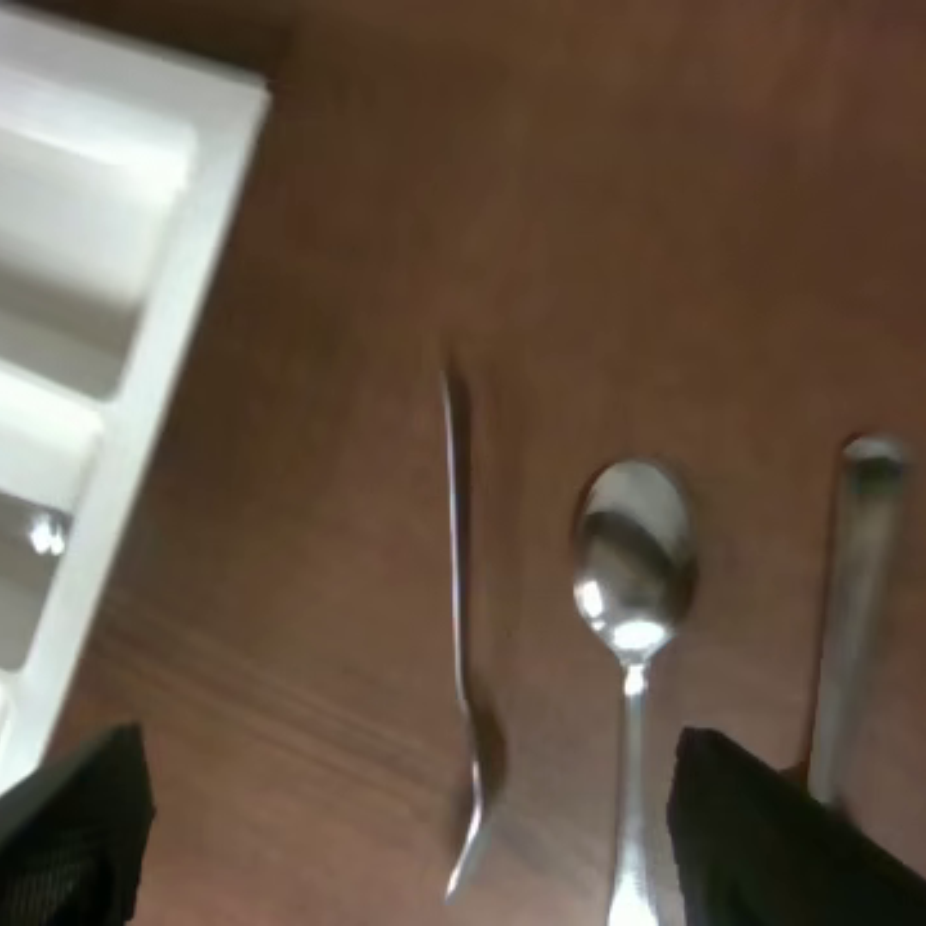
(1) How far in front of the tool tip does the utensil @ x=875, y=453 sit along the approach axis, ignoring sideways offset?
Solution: About 18.6 cm.
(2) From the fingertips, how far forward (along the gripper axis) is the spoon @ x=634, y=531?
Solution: The spoon @ x=634, y=531 is 18.9 cm ahead.
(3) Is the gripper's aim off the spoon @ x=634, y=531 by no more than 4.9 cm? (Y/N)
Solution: N.
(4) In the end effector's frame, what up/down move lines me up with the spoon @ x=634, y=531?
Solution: For the arm to point straight at the spoon @ x=634, y=531, its up/down shift in the gripper's own frame is 7.5 cm down.
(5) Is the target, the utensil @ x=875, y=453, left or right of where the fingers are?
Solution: Looks like right.
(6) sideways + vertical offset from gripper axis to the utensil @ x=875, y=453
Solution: Move 15.9 cm to the right and 4.4 cm down.
